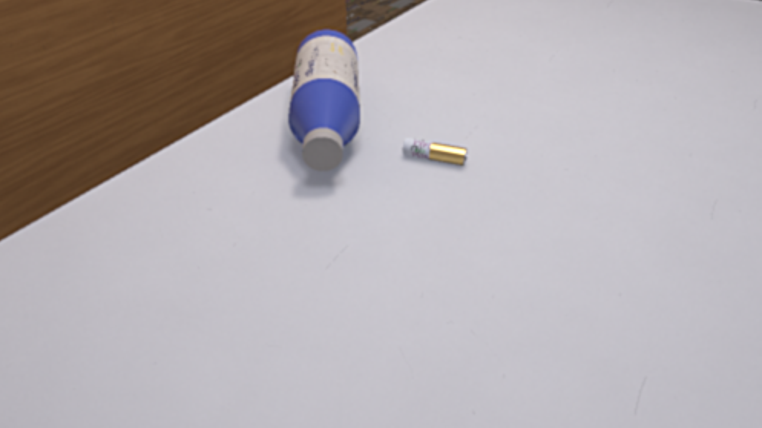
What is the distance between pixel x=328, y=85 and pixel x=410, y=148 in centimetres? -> 8.2
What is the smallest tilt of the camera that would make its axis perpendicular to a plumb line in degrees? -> 37
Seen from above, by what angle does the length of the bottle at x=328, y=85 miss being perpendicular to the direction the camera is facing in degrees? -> 87
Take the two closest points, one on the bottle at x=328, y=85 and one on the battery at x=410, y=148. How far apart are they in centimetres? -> 3.8
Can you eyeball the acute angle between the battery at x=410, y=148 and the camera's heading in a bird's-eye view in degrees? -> 73
